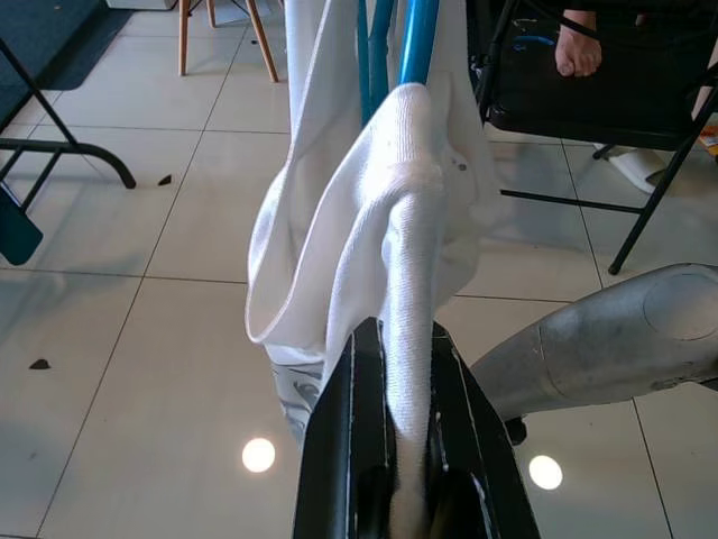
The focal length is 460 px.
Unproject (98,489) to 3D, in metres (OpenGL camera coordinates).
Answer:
(-0.485, -0.410, -0.825)

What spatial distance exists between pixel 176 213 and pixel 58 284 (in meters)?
0.313

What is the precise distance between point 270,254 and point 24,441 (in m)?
0.987

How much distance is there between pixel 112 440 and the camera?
86.8cm

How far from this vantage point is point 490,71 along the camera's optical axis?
0.888 meters

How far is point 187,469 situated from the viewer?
0.845 metres

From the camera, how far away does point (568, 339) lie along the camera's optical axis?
40.1cm

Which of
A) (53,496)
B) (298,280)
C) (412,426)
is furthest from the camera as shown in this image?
(53,496)

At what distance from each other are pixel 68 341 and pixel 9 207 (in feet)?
0.973

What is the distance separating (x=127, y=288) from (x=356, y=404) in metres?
1.123

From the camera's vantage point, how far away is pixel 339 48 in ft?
0.484

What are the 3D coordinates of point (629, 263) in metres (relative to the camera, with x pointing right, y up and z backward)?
(0.646, 0.004, -1.101)

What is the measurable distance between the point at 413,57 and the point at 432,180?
0.184 feet

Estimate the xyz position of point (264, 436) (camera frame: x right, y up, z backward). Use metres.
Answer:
(-0.192, -0.331, -0.878)

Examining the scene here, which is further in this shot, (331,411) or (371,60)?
(371,60)

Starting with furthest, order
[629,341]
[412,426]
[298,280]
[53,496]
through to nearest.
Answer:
1. [53,496]
2. [629,341]
3. [298,280]
4. [412,426]

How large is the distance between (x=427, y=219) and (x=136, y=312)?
1.077 meters

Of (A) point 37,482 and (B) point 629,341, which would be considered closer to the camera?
(B) point 629,341

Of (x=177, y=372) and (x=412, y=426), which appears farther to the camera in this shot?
(x=177, y=372)

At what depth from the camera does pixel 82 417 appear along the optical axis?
0.887 metres

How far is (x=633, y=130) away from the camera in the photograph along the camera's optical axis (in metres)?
0.844

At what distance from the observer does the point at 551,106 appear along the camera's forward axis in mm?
884

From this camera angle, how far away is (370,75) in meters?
0.155
